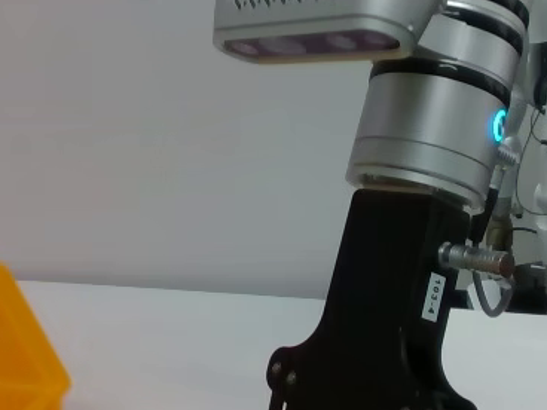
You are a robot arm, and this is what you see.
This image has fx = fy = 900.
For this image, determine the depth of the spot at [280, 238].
79.0 centimeters
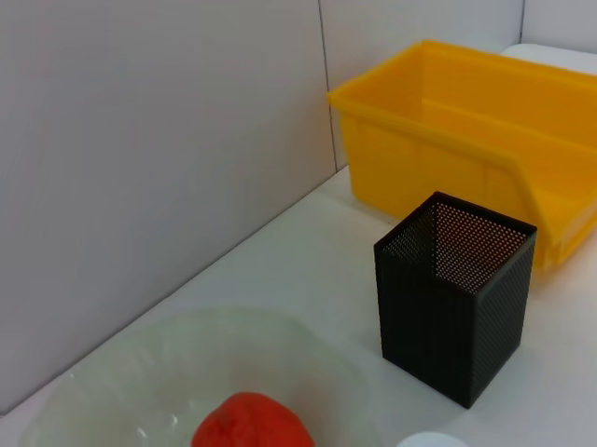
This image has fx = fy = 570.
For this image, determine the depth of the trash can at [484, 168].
41.9 centimeters
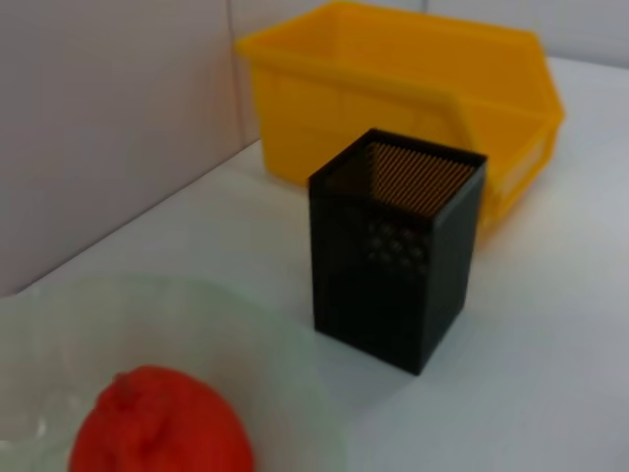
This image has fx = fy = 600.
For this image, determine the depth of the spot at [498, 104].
49.2 centimeters
